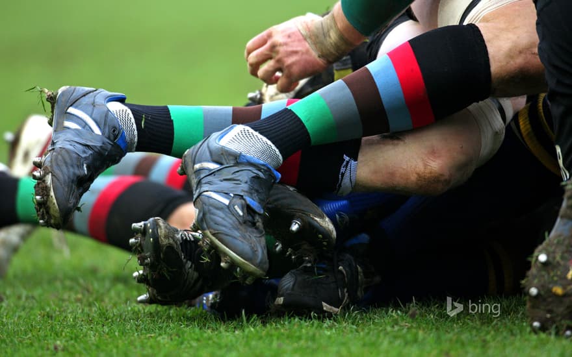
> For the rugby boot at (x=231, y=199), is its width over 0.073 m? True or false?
True
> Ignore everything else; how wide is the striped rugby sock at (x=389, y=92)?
0.12 m
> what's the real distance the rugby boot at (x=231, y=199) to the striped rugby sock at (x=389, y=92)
0.32 m
